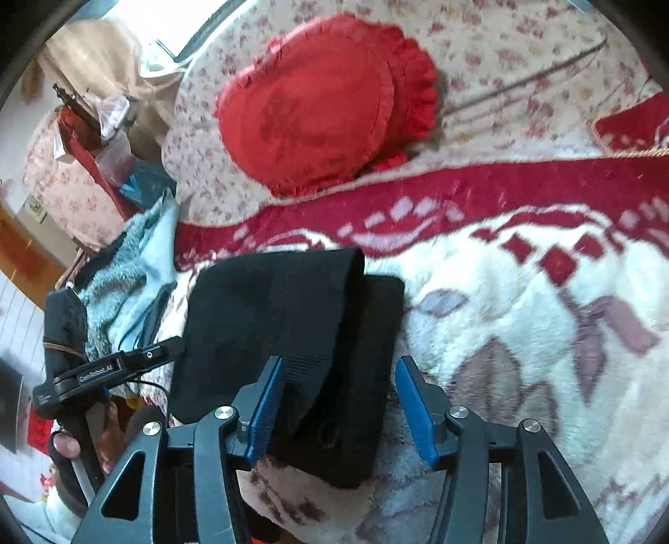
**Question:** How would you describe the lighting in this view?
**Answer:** Bright and fairly even

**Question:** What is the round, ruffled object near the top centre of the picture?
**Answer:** A red cushion

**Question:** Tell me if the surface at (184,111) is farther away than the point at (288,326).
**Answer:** yep

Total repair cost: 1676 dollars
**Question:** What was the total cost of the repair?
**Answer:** The total repair cost was 1676 dollars.

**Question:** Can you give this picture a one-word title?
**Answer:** Laundry

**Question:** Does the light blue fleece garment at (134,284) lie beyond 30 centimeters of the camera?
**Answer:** yep

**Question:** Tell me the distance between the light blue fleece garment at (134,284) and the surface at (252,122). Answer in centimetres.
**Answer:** 44.6 centimeters

